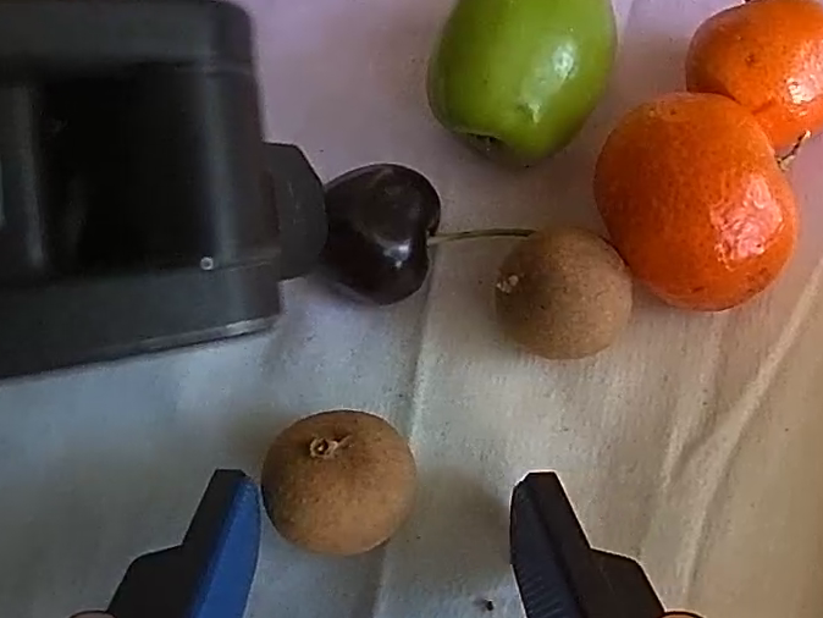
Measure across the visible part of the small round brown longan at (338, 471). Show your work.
Actual span ~ 2.5 cm
Endpoints: (338, 409), (338, 556)
Apparent span = 556 - 409 = 147 px
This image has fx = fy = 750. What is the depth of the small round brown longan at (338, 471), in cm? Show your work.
Distance = focal length * actual span / apparent span = 750 * 2.5 / 147 = 12.8 cm
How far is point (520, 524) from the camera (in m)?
0.11
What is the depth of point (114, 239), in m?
0.04
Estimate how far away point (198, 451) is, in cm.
14.3
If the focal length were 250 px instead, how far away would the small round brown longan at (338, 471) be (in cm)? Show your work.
Distance = focal length * actual span / apparent span = 250 * 2.5 / 147 = 4.3 cm
